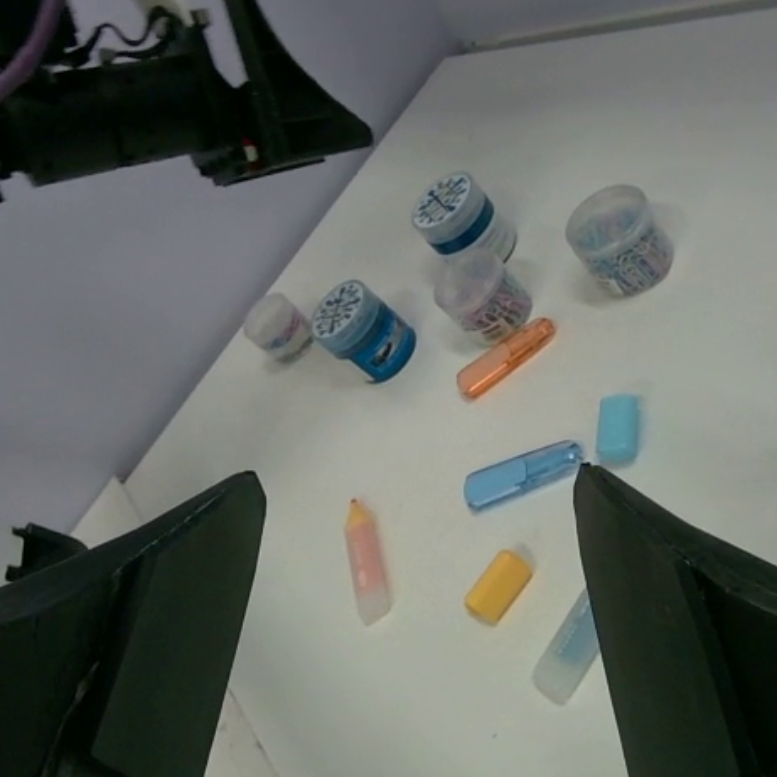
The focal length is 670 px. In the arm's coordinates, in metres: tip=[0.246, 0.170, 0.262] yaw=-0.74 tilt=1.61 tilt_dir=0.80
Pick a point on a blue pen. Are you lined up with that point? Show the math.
Blue pen: at (508, 479)
Spot straight below the gripper: (736, 738)
Gap right in the image ≈ -0.094 m
Gap up in the image ≈ 0.169 m
Image right, in the arm's axes = (cos(yaw), sin(yaw)) = (cos(-0.74), sin(-0.74)) = (0.738, -0.674)
Image up, in the arm's axes = (-sin(yaw), cos(yaw)) = (0.674, 0.738)
Move = gap right * image right + gap up * image up = -0.094 * (0.738, -0.674) + 0.169 * (0.674, 0.738) = (0.045, 0.188) m
Target = tip + move = (0.246, 0.170) + (0.045, 0.188) = (0.291, 0.358) m
Distance to move = sqrt(0.045^2 + 0.188^2) = 0.193 m
Lined up (within 0.02 m)? 0.193 >= 0.02, so no
